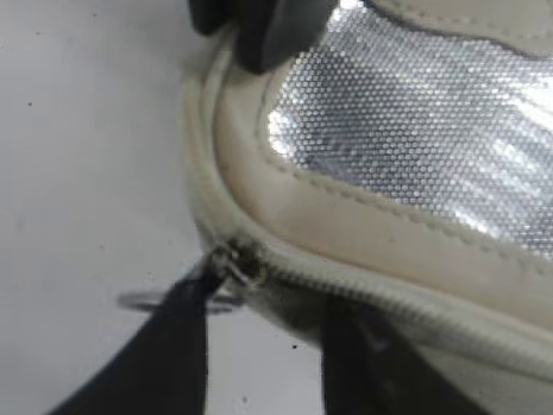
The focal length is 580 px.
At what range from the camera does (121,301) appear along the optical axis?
0.807 feet

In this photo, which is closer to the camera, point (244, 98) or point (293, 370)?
point (244, 98)

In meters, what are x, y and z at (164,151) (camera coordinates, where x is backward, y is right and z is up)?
(-0.256, -0.050, 0.025)

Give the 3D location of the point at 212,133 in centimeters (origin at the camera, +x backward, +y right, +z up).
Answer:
(-11.4, -1.3, 1.5)

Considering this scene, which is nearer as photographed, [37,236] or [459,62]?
[459,62]

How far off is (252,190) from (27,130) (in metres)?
0.180

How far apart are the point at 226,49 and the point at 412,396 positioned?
71 mm

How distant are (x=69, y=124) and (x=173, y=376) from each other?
198 mm

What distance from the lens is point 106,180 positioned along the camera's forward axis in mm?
253

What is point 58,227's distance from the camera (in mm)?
249

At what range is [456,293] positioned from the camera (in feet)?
0.362

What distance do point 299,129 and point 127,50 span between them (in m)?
0.171

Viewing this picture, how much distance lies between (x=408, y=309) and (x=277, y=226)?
0.091 ft

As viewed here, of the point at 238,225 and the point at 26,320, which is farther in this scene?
the point at 26,320

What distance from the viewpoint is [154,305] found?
0.246 metres

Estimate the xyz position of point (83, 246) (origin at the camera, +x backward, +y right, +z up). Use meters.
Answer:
(-0.249, -0.082, -0.017)

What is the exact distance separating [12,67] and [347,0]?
0.635 feet

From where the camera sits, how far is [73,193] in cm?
25.2

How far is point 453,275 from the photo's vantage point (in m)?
0.112

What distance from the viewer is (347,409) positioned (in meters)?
0.098

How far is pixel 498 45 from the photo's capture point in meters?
0.122
